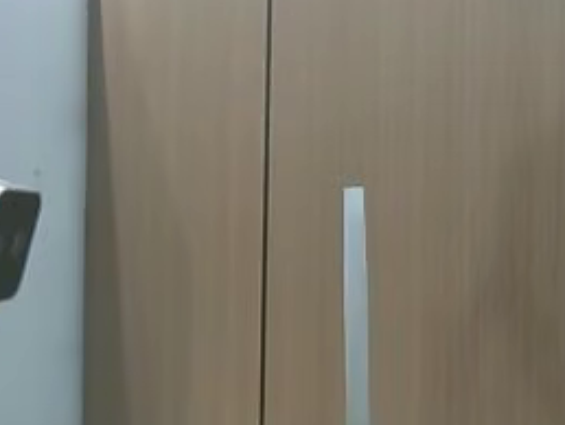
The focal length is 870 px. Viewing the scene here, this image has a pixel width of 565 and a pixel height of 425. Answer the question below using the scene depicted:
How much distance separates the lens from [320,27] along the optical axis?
0.697 metres

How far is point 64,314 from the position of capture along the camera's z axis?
1.039 metres

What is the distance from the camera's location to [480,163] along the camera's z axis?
54.4cm

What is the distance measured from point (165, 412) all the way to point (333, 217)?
0.320 m

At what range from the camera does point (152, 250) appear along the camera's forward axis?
906 mm

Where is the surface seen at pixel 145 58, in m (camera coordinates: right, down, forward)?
(-0.135, -0.155, 0.935)

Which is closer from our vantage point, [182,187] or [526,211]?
[526,211]

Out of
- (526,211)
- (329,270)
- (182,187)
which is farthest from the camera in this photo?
(182,187)

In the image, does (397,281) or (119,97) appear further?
(119,97)

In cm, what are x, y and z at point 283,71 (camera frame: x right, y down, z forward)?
(0.3, -11.5, 73.7)

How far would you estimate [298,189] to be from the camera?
710 millimetres

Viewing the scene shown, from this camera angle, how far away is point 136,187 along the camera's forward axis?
36.95 inches

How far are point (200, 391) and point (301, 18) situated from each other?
1.144 ft

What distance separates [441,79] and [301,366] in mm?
255

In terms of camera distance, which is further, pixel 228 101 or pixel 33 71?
pixel 33 71

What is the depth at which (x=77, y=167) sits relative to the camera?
1.049 metres

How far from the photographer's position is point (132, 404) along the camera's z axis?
3.048 ft

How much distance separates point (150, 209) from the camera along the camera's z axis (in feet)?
2.998

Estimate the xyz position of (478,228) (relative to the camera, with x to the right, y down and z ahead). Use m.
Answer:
(0.124, 0.010, 0.541)

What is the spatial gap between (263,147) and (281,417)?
0.226 metres

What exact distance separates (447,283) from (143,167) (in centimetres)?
45.4

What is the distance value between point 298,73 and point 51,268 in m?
0.449

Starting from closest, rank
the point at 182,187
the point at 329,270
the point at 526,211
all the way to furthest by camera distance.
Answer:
the point at 526,211 → the point at 329,270 → the point at 182,187
